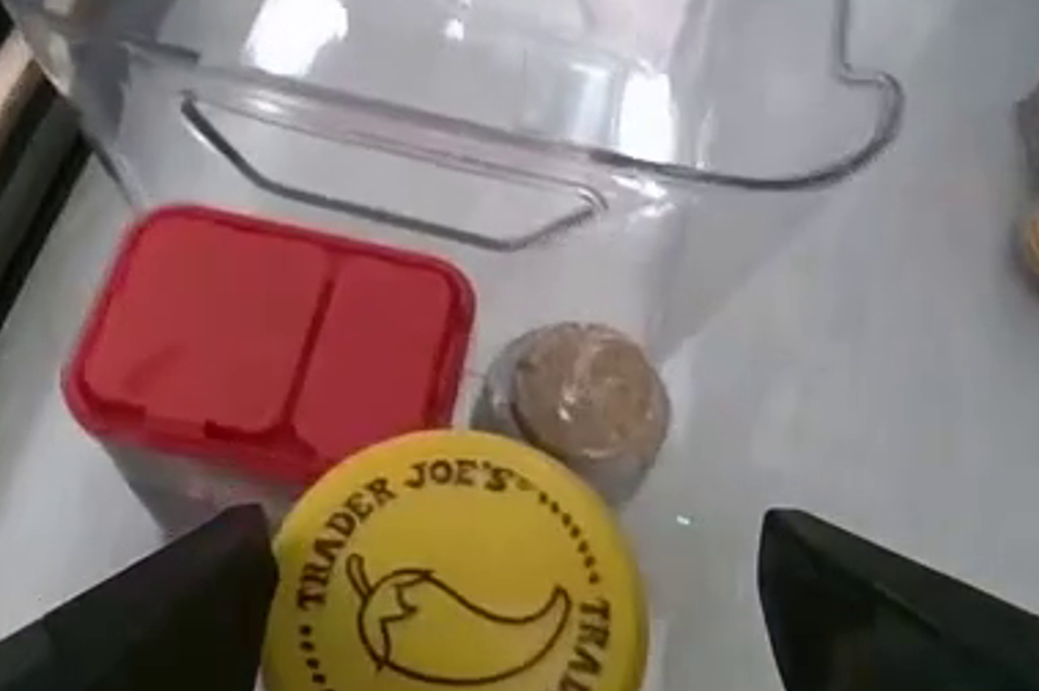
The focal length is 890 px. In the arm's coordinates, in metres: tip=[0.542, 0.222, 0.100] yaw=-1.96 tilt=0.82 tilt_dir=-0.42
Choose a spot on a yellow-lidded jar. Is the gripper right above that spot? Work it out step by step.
Yellow-lidded jar: at (456, 634)
Spot straight below the gripper: (522, 557)
Offset right in the image ≈ -0.008 m
Offset up in the image ≈ -0.009 m
Image right, in the arm's axes = (cos(yaw), sin(yaw)) = (cos(-1.96), sin(-1.96)) = (-0.379, -0.925)
Image up, in the arm's axes = (-sin(yaw), cos(yaw)) = (0.925, -0.379)
Move = offset right × image right + offset up × image up = -0.008 × (-0.379, -0.925) + (-0.009) × (0.925, -0.379) = (-0.005, 0.011) m
New position = tip + move = (0.542, 0.222) + (-0.005, 0.011) = (0.537, 0.233) m
Distance to move = √((-0.005)² + 0.011²) = 0.012 m
Lined up (within 0.02 m)? 0.012 < 0.02, so yes
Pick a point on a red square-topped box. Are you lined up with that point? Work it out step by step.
Red square-topped box: at (267, 352)
Spot straight below the gripper: (522, 557)
Offset right in the image ≈ -0.039 m
Offset up in the image ≈ 0.041 m
Image right, in the arm's axes = (cos(yaw), sin(yaw)) = (cos(-1.96), sin(-1.96)) = (-0.379, -0.925)
Image up, in the arm's axes = (-sin(yaw), cos(yaw)) = (0.925, -0.379)
Move = offset right × image right + offset up × image up = -0.039 × (-0.379, -0.925) + 0.041 × (0.925, -0.379) = (0.053, 0.021) m
New position = tip + move = (0.542, 0.222) + (0.053, 0.021) = (0.595, 0.243) m
Distance to move = √(0.053² + 0.021²) = 0.057 m
Lined up (within 0.02 m)? 0.057 ≥ 0.02, so no
